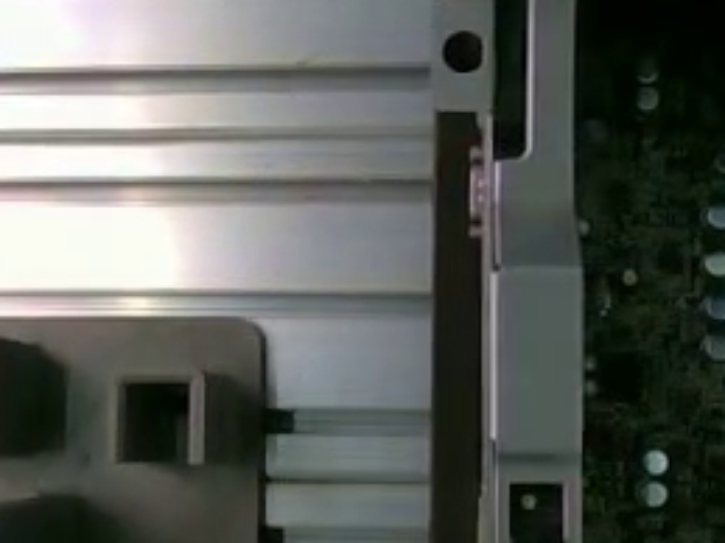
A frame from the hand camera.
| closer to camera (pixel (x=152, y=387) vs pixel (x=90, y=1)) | pixel (x=152, y=387) |
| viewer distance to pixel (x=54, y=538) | 35.1 centimetres |
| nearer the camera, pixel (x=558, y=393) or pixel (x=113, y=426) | pixel (x=558, y=393) |
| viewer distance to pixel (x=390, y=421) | 37.1 centimetres |
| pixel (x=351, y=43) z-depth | 39.0 centimetres |
